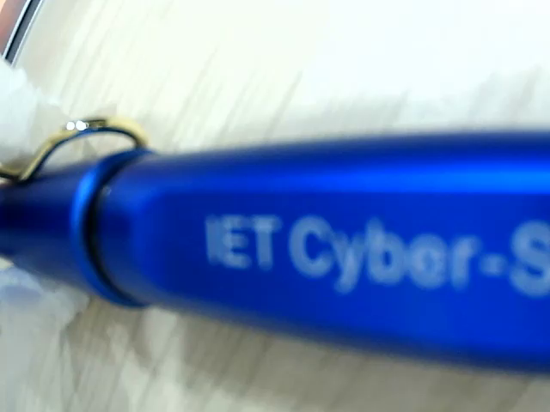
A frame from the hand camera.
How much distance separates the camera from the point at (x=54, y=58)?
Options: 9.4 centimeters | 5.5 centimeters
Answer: 9.4 centimeters
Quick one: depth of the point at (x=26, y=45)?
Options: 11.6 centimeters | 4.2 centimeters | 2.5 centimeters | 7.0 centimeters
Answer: 11.6 centimeters
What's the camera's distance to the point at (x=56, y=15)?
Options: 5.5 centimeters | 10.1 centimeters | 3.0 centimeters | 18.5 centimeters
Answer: 10.1 centimeters
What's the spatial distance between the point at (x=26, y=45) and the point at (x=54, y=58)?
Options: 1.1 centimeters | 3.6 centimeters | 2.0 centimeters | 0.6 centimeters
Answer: 3.6 centimeters
